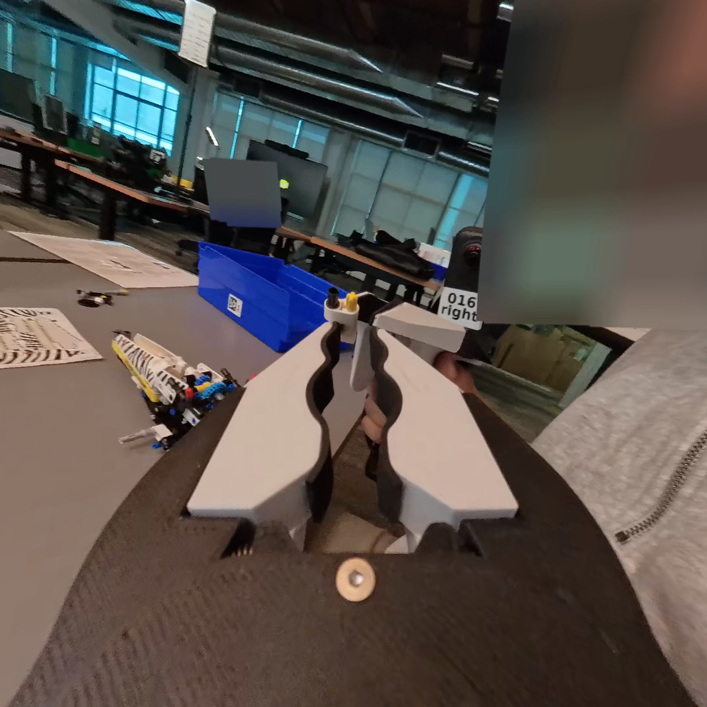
> Determine whether the point at (23, 644) or the point at (315, 58) is closer to the camera.
point at (23, 644)
> need distance the point at (81, 409) to the bench at (56, 452)
(Unit: cm) Round it.
5
> What distance is the part-built lego model at (174, 383) from the camera at? (Unit: cm) Round it.
26
> Depth of the bench at (56, 452) from the viewer? (Unit: cm) Round it.
24
> At what distance from the camera does the point at (468, 96) appear? (Unit: cm) Round it.
385
> Between the part-built lego model at (174, 383) and the point at (411, 630), what's the distance? (Unit: cm) Round it.
26
> Which is the more distant of the point at (81, 409) and the point at (119, 229)?
point at (119, 229)
> From the camera, how far is the point at (411, 630)? (Unit: cm) Round it.
4
